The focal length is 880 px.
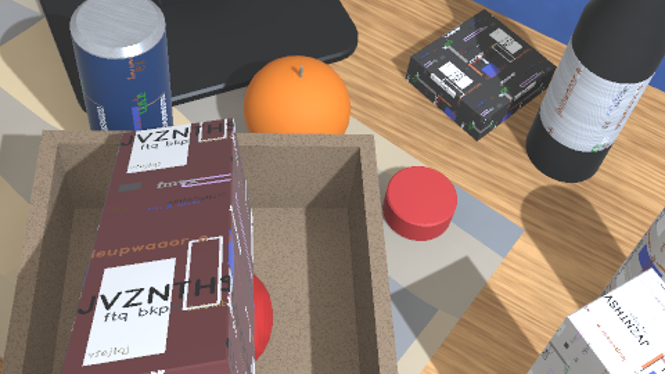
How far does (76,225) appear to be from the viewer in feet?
1.94

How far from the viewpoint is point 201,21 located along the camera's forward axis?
692 mm

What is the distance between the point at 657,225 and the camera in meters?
0.50

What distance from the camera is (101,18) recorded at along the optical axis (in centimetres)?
51.8

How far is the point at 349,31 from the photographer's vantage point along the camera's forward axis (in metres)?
0.70

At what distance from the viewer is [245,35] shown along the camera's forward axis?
2.260 ft

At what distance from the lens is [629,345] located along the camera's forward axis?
0.41 m

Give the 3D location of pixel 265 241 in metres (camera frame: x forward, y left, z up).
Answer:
(0.597, 0.044, -0.036)

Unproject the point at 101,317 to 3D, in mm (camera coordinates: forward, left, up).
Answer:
(378, 95, -54)

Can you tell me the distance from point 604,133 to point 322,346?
0.795 feet

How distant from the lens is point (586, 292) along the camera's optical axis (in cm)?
60.1
